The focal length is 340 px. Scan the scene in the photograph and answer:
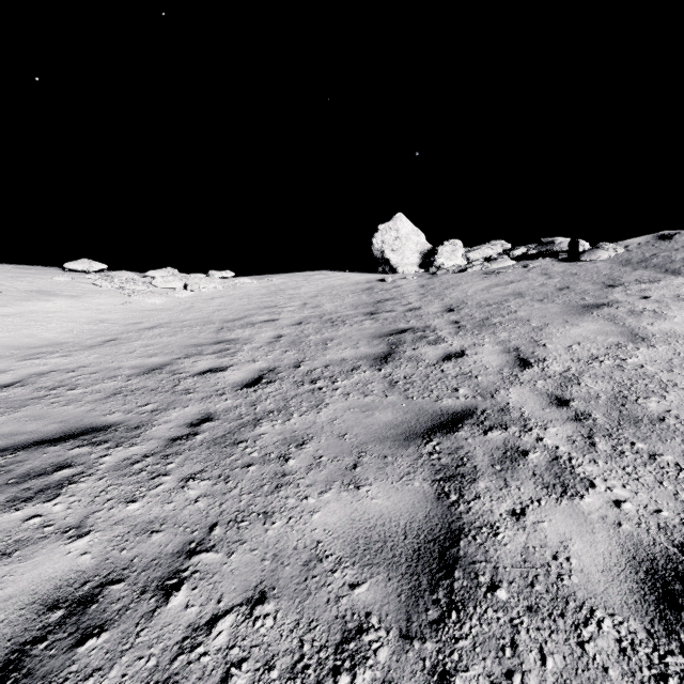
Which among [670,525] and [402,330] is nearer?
[670,525]

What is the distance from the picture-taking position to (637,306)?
23.1ft

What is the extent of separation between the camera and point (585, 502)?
2309 mm

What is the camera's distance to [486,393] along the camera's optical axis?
13.7 ft

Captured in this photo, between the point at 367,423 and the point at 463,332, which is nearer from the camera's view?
the point at 367,423

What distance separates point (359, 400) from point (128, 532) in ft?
8.78

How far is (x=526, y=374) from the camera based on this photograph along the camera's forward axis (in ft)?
15.5

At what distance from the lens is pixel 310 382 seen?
5195 mm

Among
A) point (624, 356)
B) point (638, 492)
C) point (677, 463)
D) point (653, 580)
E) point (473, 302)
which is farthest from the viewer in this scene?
point (473, 302)

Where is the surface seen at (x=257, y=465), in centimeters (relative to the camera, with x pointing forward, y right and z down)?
(305, -76, 110)

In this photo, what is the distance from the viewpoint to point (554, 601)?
5.52ft

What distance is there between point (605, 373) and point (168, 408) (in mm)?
5741

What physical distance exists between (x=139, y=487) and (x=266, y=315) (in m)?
8.14

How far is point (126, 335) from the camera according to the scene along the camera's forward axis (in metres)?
8.80

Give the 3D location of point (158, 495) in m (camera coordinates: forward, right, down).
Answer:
(2.73, -1.46, 1.22)

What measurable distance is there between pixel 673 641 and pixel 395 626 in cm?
119

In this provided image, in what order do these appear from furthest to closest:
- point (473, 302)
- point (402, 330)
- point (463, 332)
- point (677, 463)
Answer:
point (473, 302), point (402, 330), point (463, 332), point (677, 463)

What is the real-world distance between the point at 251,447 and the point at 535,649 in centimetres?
260

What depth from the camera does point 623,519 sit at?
7.04 ft

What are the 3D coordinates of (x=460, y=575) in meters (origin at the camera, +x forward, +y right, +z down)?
(1.85, 0.64, 1.26)

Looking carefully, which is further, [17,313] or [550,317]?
[17,313]

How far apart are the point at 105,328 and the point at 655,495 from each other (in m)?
11.5

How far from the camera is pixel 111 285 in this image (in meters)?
13.9
